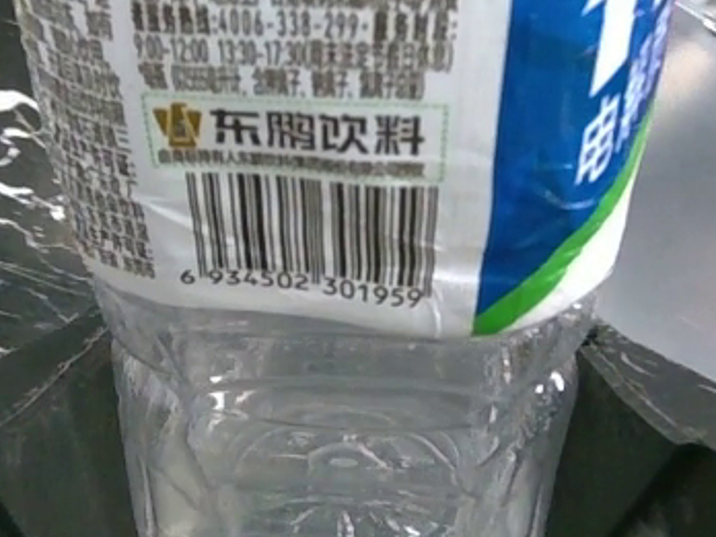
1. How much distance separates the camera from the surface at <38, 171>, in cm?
Somewhere near 41.0 centimetres.
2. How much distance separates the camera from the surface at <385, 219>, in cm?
Somewhere near 7.3 centimetres.
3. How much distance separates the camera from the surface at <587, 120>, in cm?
Somewhere near 6.8 centimetres.
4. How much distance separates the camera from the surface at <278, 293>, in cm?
Somewhere near 8.0 centimetres.
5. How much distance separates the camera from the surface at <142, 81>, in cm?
Somewhere near 6.7 centimetres.
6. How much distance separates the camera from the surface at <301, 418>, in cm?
Somewhere near 9.4 centimetres.
